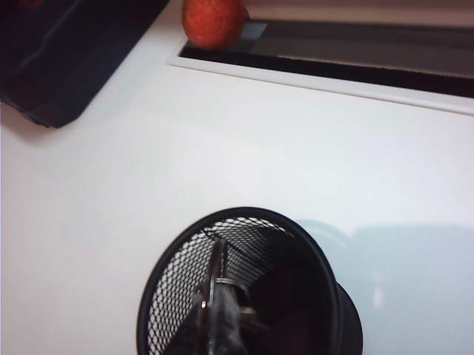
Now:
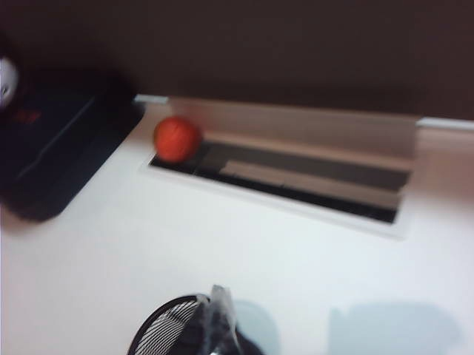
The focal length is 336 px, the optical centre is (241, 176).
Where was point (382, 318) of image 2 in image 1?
out of view
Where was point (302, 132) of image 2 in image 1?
out of view
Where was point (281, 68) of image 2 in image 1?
out of view
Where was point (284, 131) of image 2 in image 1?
out of view
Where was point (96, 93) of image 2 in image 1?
out of view
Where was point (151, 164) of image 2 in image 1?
[182, 54]
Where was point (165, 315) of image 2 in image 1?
[201, 235]
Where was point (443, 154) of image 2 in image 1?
out of view
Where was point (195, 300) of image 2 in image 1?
[251, 214]
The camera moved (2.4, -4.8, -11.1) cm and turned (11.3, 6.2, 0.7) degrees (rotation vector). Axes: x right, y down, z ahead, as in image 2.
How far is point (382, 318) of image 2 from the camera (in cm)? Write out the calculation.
Match in image 1: out of view, so can't triangulate
Depth ≈ 30.0 cm
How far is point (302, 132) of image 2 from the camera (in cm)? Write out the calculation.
Match in image 1: out of view, so can't triangulate
Depth ≈ 44.6 cm
